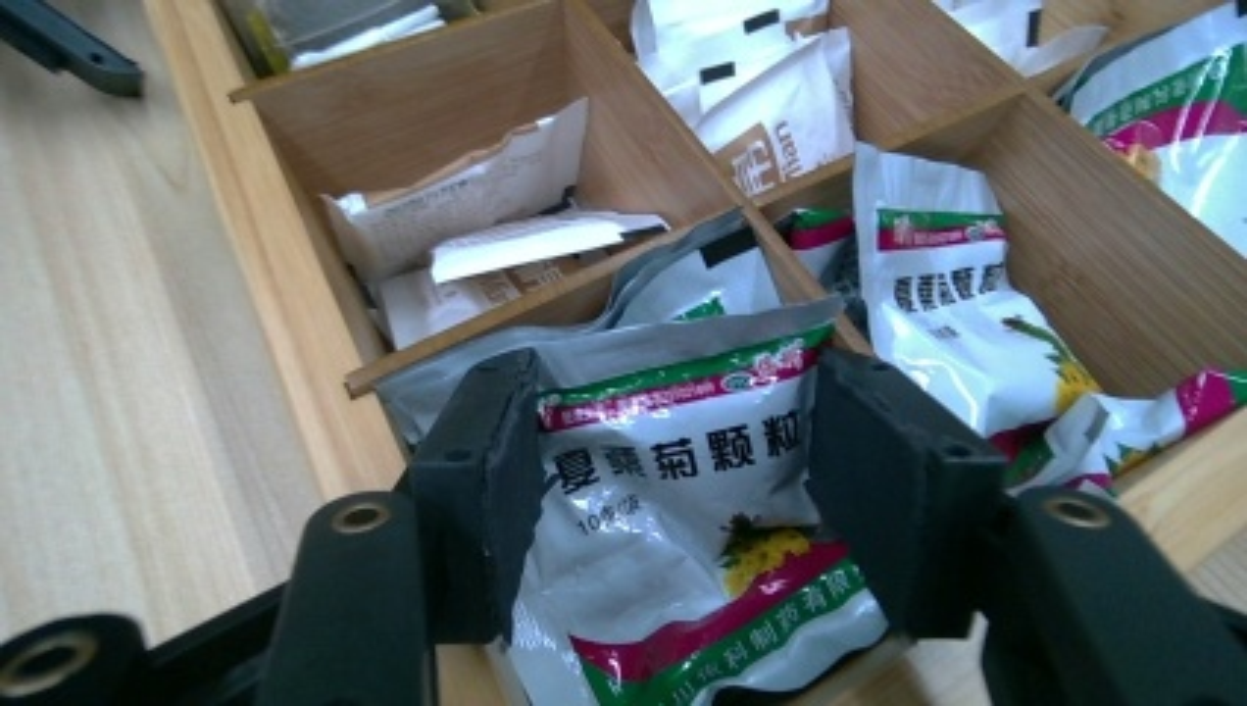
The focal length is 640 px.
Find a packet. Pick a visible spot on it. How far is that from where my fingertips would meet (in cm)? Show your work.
Where the fingertips would meet: pixel (672, 390), depth ≈ 11.2 cm
Packet: pixel (963, 330), depth ≈ 11.9 cm
Forward = object depth - fingertip depth = 11.9 - 11.2 = 0.7 cm
Right of the fingertips ≈ 5.5 cm
Down from the fingertips ≈ -1.1 cm
Distance = sqrt(forward^2 + right^2 + down^2) = sqrt(0.7^2 + 5.5^2 + (-1.1)^2) = 5.7 cm
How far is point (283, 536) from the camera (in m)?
0.156
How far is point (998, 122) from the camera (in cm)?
13.3
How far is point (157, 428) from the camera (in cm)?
16.8
